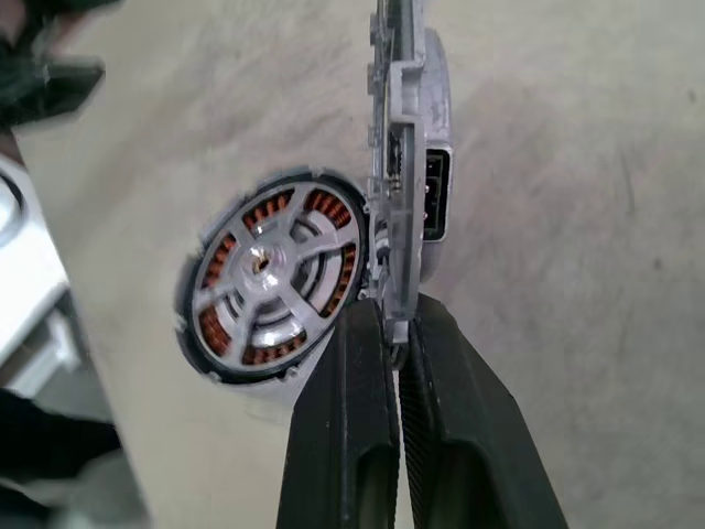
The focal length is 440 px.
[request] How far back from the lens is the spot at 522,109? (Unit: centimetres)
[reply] 18.8
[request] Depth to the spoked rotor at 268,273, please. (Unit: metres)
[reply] 0.156
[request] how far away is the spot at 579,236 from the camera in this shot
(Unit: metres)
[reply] 0.154
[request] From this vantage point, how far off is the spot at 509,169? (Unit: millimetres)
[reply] 179
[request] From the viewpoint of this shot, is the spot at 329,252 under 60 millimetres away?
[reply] No
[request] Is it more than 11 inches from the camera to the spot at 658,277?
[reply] No
